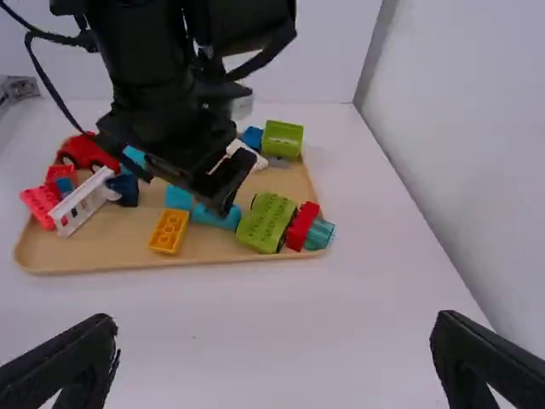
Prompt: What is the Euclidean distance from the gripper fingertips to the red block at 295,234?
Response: Approximately 32.6 centimetres

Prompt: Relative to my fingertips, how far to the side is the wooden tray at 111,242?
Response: Left by 20.3 centimetres

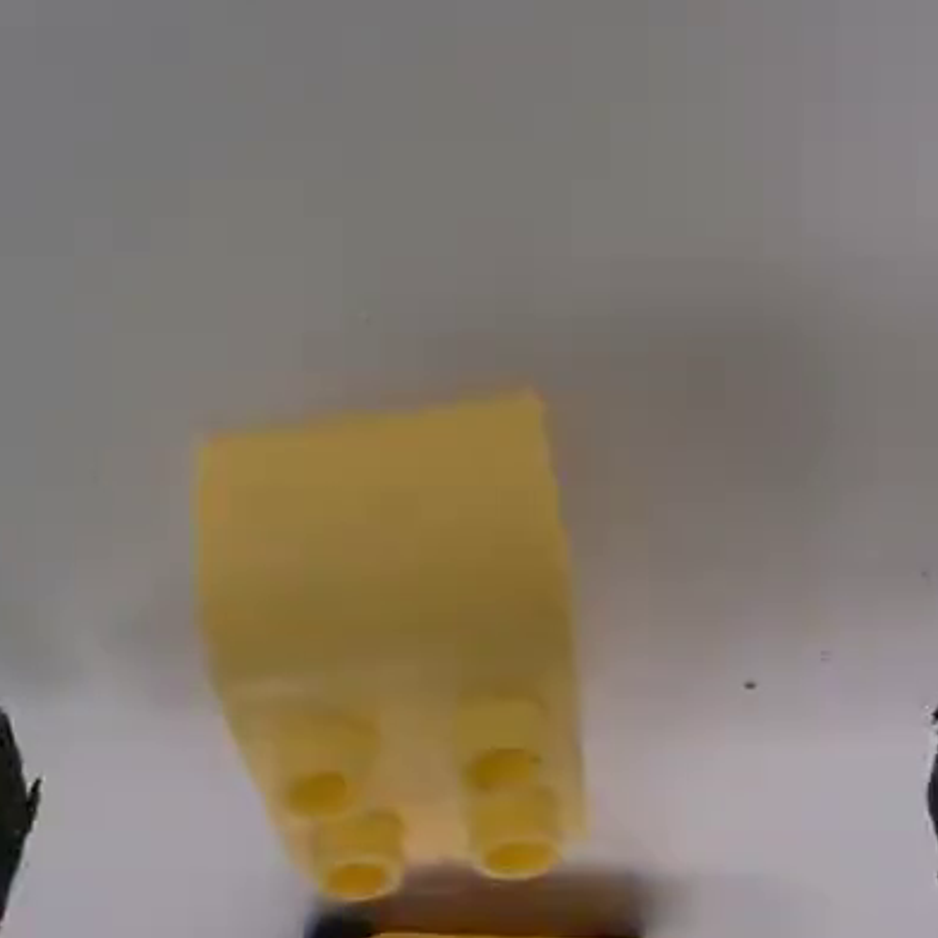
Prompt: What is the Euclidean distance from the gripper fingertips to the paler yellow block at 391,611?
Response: Approximately 2.4 centimetres

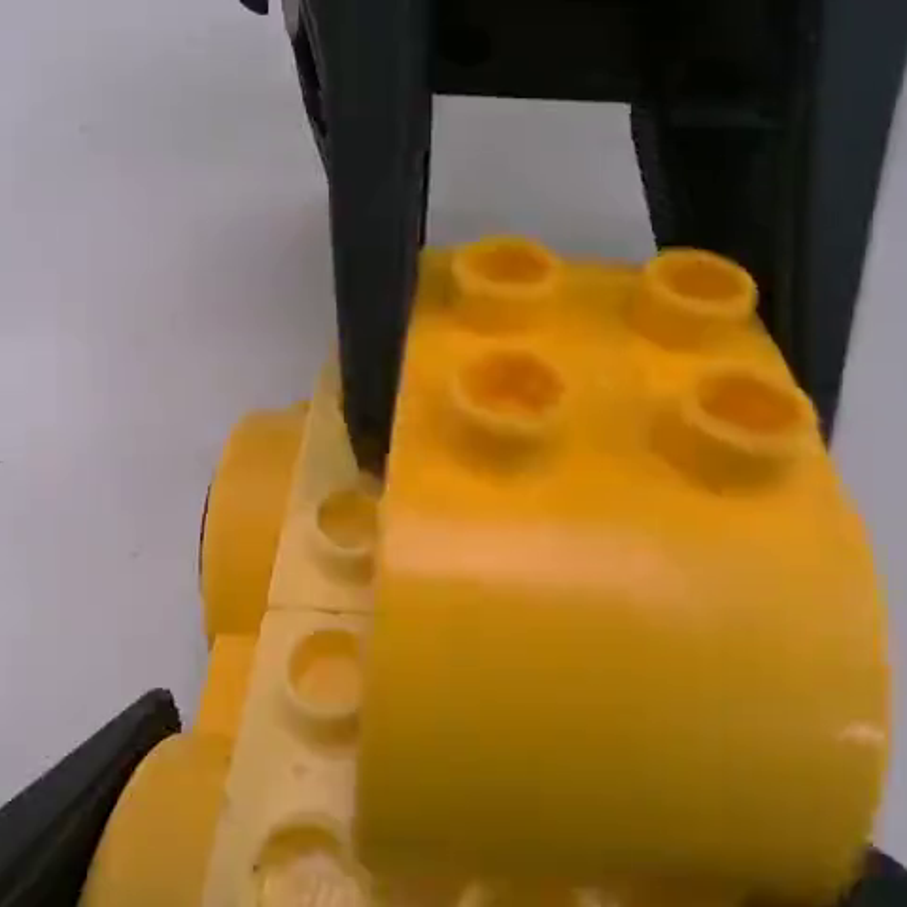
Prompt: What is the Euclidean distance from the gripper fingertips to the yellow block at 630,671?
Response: Approximately 5.4 centimetres

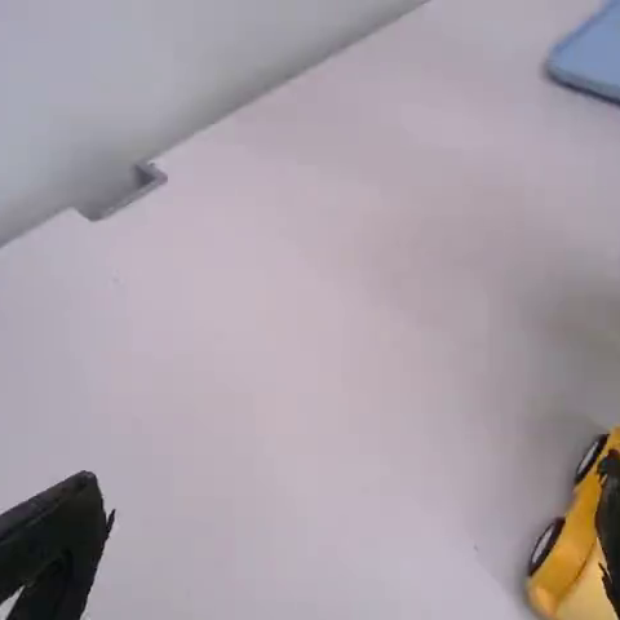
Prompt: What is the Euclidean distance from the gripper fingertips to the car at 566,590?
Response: Approximately 14.5 centimetres

